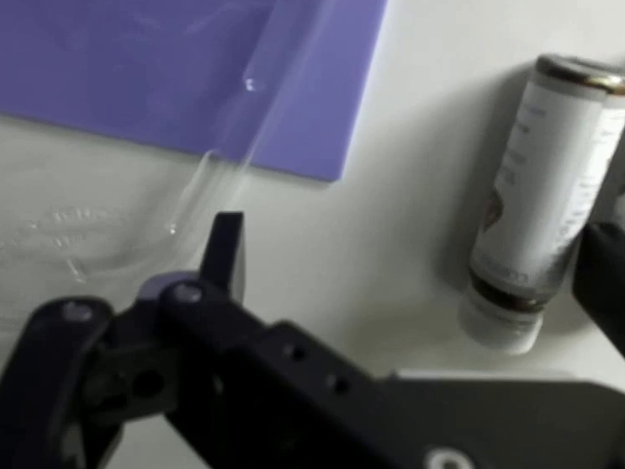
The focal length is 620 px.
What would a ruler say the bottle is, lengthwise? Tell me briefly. 77 mm, roughly.
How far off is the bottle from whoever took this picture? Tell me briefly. Roughly 148 mm from the viewpoint.
